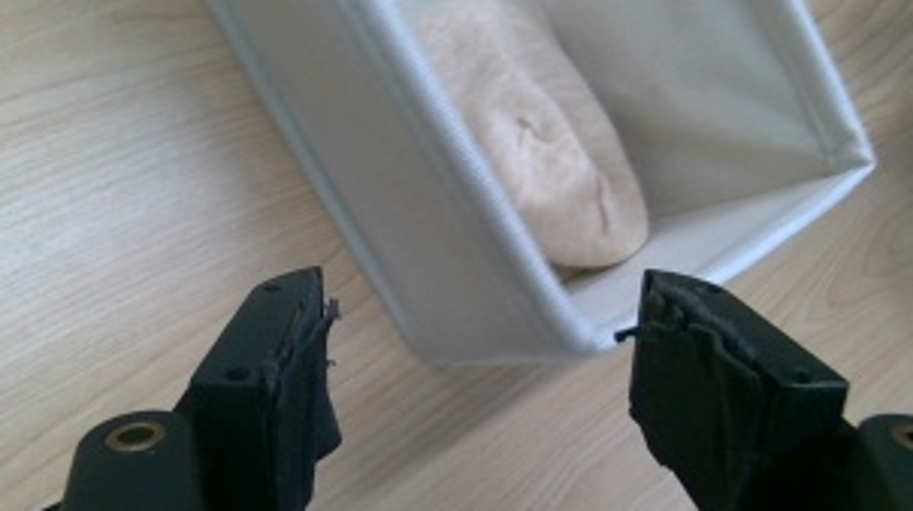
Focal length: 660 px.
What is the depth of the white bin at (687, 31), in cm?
18.6
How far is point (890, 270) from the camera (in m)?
0.313
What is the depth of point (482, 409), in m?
0.236
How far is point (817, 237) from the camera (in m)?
0.298
